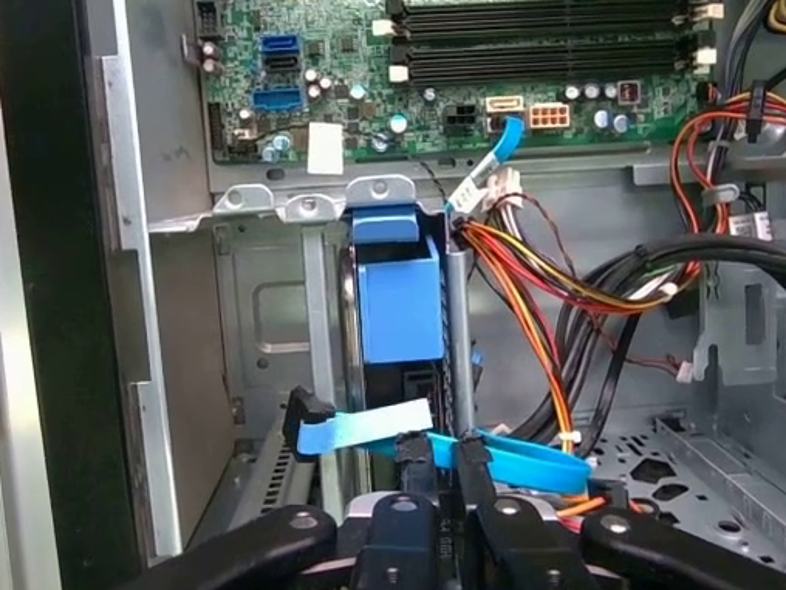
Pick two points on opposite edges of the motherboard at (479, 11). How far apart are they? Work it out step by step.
Physical size: about 24.3 cm
Opposite edges: (197, 11), (720, 11)
Size in the image = 720 - 197 = 523 px
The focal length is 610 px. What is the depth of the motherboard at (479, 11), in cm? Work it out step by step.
Distance = focal length * physical size / size in the image = 610 * 24.3 / 523 = 28.3 cm
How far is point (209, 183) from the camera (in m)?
0.305
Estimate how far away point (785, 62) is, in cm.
31.2
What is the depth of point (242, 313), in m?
0.318
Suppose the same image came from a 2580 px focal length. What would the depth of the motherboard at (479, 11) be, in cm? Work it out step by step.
Distance = focal length * physical size / size in the image = 2580 * 24.3 / 523 = 119.9 cm
